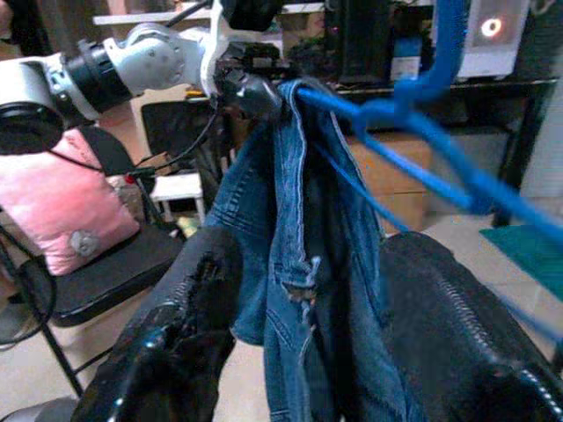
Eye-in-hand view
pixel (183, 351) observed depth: 61 mm
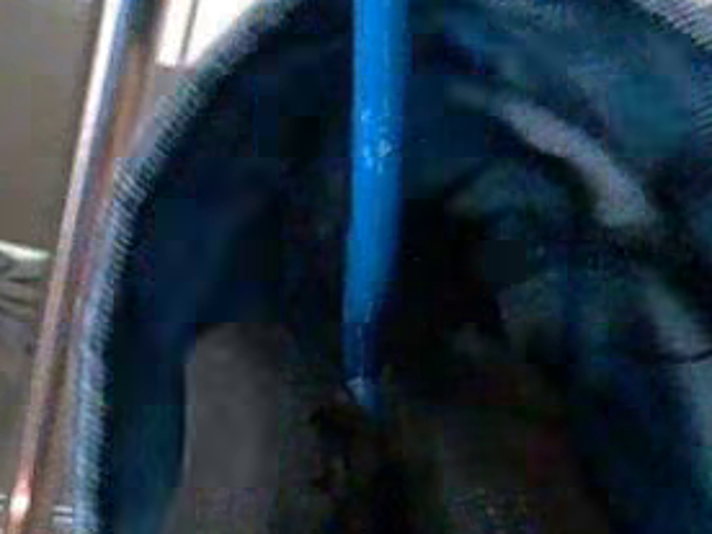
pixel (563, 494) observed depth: 68 mm
